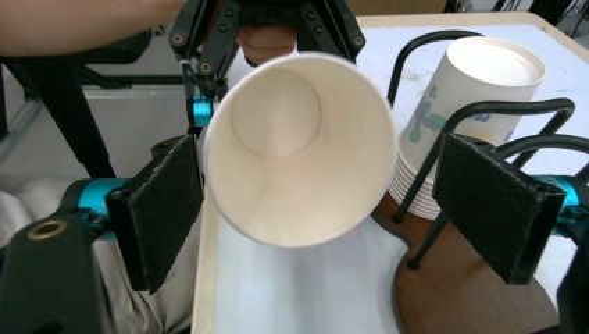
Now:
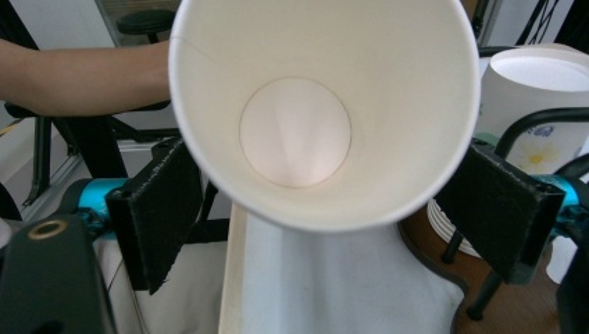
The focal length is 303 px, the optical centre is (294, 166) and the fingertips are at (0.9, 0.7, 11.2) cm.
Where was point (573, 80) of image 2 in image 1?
[513, 73]
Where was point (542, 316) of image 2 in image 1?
[466, 264]
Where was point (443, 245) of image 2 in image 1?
[395, 207]
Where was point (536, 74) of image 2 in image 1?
[484, 65]
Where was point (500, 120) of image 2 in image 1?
[449, 105]
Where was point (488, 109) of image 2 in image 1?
[441, 94]
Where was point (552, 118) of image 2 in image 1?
[486, 110]
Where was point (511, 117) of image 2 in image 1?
[458, 104]
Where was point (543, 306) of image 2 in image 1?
[468, 257]
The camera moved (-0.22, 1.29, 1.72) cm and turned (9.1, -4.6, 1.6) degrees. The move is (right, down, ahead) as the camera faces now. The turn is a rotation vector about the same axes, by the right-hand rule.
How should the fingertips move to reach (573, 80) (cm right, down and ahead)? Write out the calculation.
In image 1: (513, 73)
Lens distortion: small
Without the rotation = (513, 73) rotated by (-9.1, 4.6, -1.6) degrees = (541, 113)
Shift in y = 113 - 80 = 33 px
Pixels from centre = 113 - 166 = -53 px
Depth = (focal length * move down - pixels from centre * move ahead) / shift = (303 * 1.29 - (-53) * 1.72) / 33 = (390.87 - (-91.16)) / 33 = 482.03 / 33 = 14.6 cm
Right of the camera ~ 13.6 cm
Down from the camera ~ -4.2 cm
Offset = (right, down, depth) - fingertips = (13.6, -4.2, 14.6) - (0.9, 0.7, 11.2) = (12.7, -4.9, 3.4) cm
Between the fingers? no
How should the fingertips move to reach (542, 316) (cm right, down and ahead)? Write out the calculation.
In image 1: (466, 264)
Lens distortion: small
Without the rotation = (466, 264) rotated by (-9.1, 4.6, -1.6) degrees = (517, 322)
Shift in x = 517 - 542 = -25 px
Pixels from centre = 517 - 294 = 223 px
Depth = (focal length * move right - pixels from centre * move ahead) / shift = (303 * (-0.22) - 223 * 1.72) / (-25) = (-66.66 - 383.56) / (-25) = -450.22 / (-25) = 18.0 cm
Right of the camera ~ 14.9 cm
Down from the camera ~ 9.0 cm
Offset = (right, down, depth) - fingertips = (14.9, 9.0, 18.0) - (0.9, 0.7, 11.2) = (14.0, 8.3, 6.8) cm
Between the fingers? no
